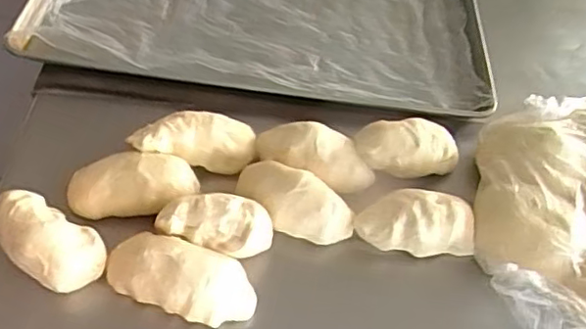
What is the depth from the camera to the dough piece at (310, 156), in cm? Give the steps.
Opposite edges: (260, 133), (374, 180)
Actual span across the line of sight ~ 13.3 cm
Apparent span = sqrt((374 - 260)**2 + (180 - 133)**2) = 123 px
Focal length ~ 600 px
Distance = focal length * actual span / apparent span = 600 * 13.3 / 123 = 64.9 cm
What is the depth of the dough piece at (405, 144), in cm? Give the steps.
Opposite edges: (357, 152), (456, 144)
Actual span across the line of sight ~ 10.9 cm
Apparent span = sqrt((456 - 357)**2 + (152 - 144)**2) = 99 px
Distance = focal length * actual span / apparent span = 600 * 10.9 / 99 = 66.1 cm
